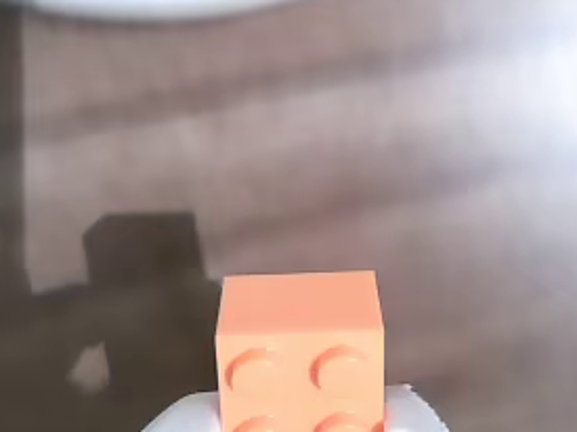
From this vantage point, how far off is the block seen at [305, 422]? 97 millimeters.
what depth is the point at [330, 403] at 96 millimeters.
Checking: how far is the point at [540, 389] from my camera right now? 151 millimeters.
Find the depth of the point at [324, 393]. 94 millimeters.
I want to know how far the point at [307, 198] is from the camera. 151 millimeters.
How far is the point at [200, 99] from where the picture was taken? 151 millimeters.
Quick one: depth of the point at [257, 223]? 152 millimeters.
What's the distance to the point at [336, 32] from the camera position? 149 millimeters.
